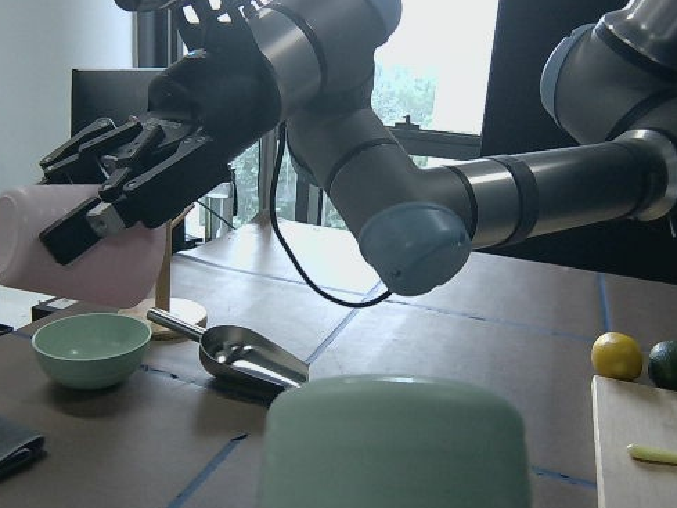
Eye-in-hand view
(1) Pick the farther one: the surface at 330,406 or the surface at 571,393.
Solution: The surface at 571,393
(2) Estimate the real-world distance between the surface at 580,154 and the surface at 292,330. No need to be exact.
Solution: Roughly 541 mm
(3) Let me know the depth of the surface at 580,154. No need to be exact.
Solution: Roughly 570 mm
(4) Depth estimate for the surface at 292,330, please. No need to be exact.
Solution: Roughly 983 mm
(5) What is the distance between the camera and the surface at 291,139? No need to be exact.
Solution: Roughly 550 mm
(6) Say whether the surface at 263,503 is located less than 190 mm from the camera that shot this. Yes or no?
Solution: Yes
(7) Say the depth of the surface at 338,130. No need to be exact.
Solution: Roughly 513 mm
